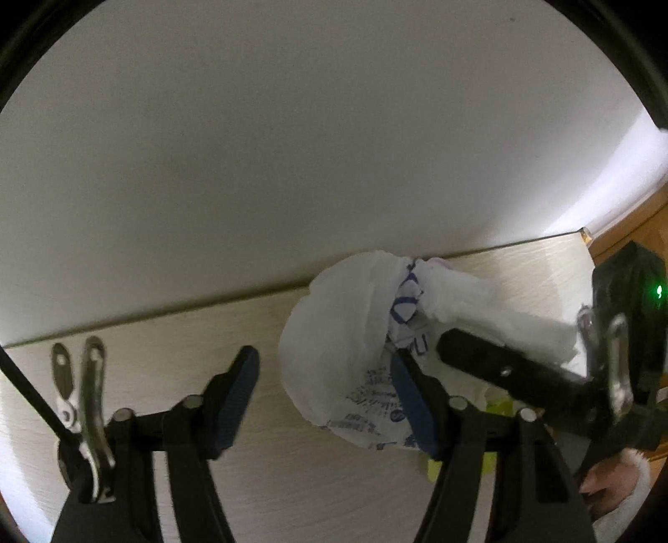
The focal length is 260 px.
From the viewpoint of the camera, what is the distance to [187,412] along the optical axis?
71 millimetres

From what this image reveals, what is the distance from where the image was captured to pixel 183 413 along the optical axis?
0.069 m

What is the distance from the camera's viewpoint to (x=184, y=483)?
44 millimetres
